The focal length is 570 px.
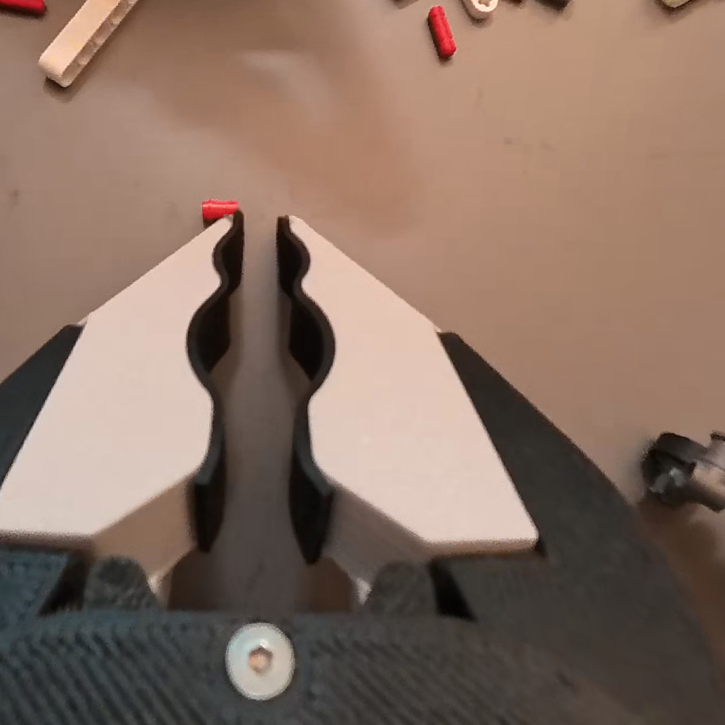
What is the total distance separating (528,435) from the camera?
8.4 centimetres

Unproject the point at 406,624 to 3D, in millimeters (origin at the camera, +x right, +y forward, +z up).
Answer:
(3, 59, -23)

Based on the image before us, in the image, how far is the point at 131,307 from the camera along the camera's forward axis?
3.67 inches

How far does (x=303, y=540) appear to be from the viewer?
3.43 inches

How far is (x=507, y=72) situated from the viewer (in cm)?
16.8

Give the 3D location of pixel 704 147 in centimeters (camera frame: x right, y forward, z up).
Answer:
(9.8, 17.8, 6.6)

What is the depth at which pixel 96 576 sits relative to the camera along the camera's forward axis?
6.0 centimetres

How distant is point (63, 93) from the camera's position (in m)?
0.140

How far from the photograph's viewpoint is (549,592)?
0.223 ft

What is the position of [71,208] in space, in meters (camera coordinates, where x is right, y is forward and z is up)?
(-0.080, 0.139, 0.043)

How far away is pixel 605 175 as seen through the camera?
17.2 cm

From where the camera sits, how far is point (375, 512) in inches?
2.82
